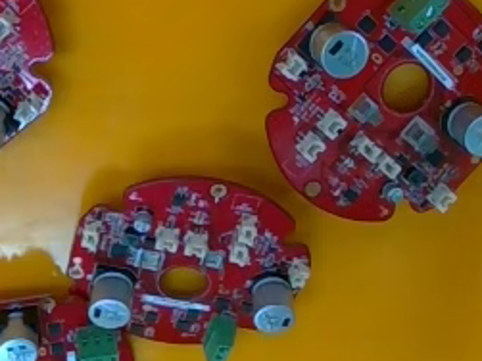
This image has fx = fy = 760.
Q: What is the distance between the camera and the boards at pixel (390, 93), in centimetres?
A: About 27.6 centimetres from the camera.
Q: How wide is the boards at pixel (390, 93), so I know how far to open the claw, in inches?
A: About 3.5 inches, judging by the image.
